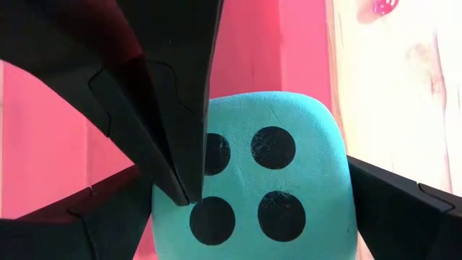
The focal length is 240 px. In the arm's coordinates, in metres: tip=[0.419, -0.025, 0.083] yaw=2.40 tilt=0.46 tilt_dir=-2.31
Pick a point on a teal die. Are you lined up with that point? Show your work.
Teal die: at (252, 188)
Where the gripper would land: (252, 168)
Error right in the image ≈ -0.002 m
Error up in the image ≈ -0.005 m
Image right, in the arm's axes = (cos(yaw), sin(yaw)) = (cos(2.40), sin(2.40)) = (-0.737, 0.675)
Image up, in the arm's axes = (-sin(yaw), cos(yaw)) = (-0.675, -0.737)
Move = error right * image right + error up * image up = -0.002 * (-0.737, 0.675) + (-0.005) * (-0.675, -0.737) = (0.005, 0.002) m
New position = tip + move = (0.419, -0.025) + (0.005, 0.002) = (0.424, -0.023) m
Distance to move = sqrt(0.005^2 + 0.002^2) = 0.005 m
Lined up (within 0.02 m)? 0.005 < 0.02, so yes
